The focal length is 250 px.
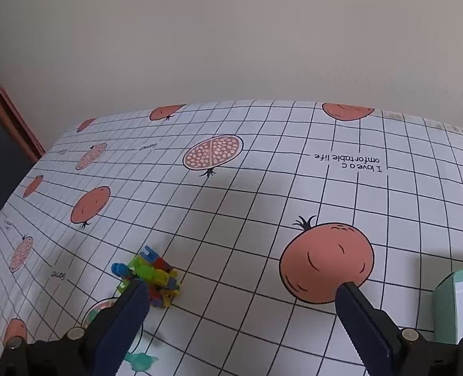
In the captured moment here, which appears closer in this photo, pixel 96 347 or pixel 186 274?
pixel 96 347

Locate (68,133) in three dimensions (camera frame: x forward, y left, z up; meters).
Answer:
(0.567, 0.453, 0.165)

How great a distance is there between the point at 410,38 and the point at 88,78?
2.138 feet

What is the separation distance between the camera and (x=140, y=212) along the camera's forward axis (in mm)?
250

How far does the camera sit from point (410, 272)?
5.24 inches

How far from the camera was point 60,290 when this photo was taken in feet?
0.676

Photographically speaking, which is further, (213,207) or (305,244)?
(213,207)

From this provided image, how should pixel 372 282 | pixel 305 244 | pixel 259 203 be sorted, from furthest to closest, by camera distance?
pixel 259 203
pixel 305 244
pixel 372 282

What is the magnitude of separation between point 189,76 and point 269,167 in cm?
24.8

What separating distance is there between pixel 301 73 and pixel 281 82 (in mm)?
34

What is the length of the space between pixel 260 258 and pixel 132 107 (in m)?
0.457

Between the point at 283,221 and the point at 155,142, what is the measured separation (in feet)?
0.767

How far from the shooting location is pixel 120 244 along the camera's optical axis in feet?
0.742

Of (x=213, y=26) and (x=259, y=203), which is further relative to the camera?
(x=213, y=26)

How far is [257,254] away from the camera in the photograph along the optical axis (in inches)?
7.11

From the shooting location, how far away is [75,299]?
194 millimetres

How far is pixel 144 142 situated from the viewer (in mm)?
357

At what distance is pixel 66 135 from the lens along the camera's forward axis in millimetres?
550

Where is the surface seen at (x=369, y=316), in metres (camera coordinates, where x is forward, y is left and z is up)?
(0.073, -0.052, -0.047)

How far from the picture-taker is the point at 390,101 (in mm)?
267

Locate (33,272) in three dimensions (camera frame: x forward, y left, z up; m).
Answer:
(0.238, 0.271, -0.104)

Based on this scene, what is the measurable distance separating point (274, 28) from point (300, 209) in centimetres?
25.0

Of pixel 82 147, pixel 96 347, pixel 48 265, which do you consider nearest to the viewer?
pixel 96 347
